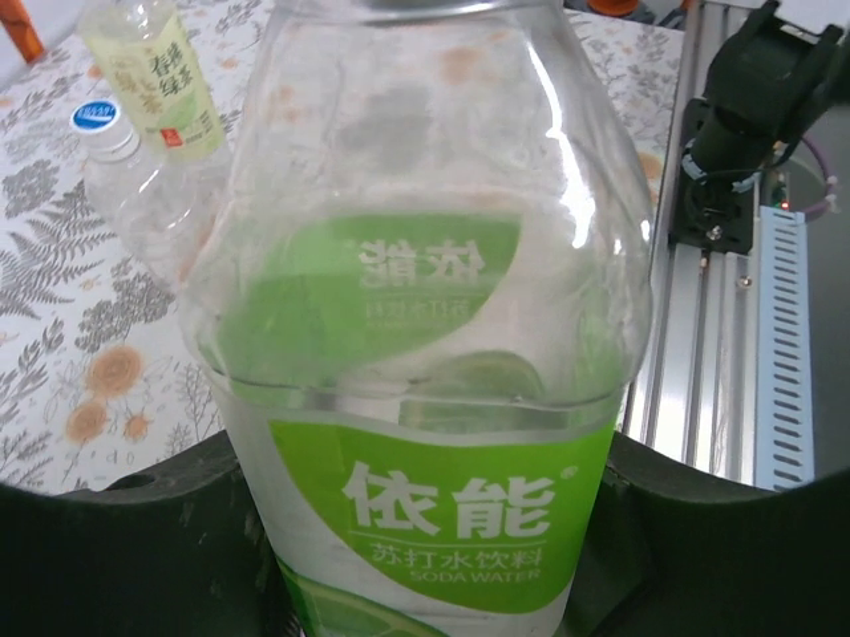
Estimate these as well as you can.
With pixel rows counted downward from the top edge, which has the larger row number, the pale yellow bottle @ (x=149, y=67) or the colourless bottle @ (x=140, y=193)? -> the colourless bottle
Reading the picture as a north-up map, is the pale yellow bottle @ (x=149, y=67) further north than the colourless bottle @ (x=140, y=193)? -> yes
